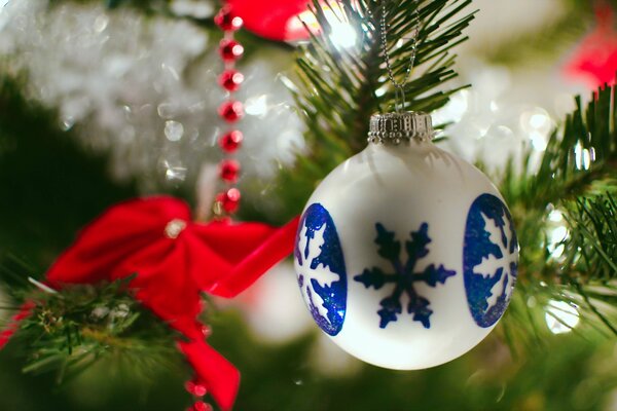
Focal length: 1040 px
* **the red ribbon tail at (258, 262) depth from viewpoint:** 34.5 cm
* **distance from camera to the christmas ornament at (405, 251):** 29.3 cm
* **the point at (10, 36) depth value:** 44.1 cm
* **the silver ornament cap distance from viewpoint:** 31.1 cm
